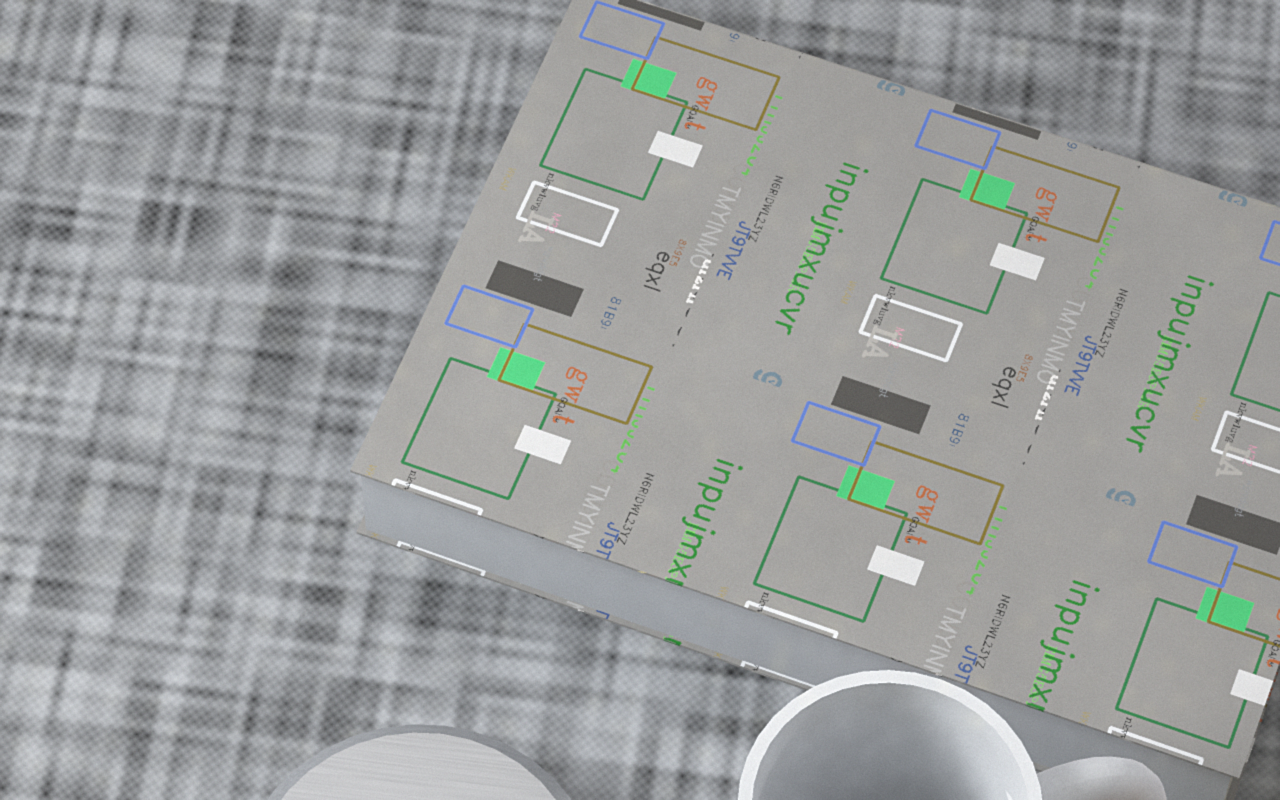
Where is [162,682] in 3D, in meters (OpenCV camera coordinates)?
(-0.117, 0.069, 1.098)

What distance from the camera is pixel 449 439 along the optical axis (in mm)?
1093

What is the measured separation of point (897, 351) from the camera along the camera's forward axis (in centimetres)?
110.6

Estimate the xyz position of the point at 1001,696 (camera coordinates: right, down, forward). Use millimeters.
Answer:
(86, 70, 1061)

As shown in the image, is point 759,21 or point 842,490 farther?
point 759,21

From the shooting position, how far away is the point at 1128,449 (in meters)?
1.093

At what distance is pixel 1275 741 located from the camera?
1093mm

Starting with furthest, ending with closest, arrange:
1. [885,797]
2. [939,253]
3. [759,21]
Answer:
[759,21]
[939,253]
[885,797]

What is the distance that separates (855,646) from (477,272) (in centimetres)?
13.8

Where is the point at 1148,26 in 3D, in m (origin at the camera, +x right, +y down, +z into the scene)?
(0.135, -0.100, 1.194)

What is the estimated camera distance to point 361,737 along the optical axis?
3.461 ft

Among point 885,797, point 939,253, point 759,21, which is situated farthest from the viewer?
point 759,21

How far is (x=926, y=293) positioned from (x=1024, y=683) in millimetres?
109

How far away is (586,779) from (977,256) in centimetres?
16.4

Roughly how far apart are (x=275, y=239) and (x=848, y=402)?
0.163 m

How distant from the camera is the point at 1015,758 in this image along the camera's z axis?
3.172ft

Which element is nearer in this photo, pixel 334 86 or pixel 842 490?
pixel 842 490

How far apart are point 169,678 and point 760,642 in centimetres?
14.5

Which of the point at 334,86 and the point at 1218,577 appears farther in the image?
the point at 334,86

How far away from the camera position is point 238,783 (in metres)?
1.085

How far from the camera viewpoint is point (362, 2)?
1.196 m

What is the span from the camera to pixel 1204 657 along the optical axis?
3.498ft

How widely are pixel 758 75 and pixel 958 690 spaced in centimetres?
22.8
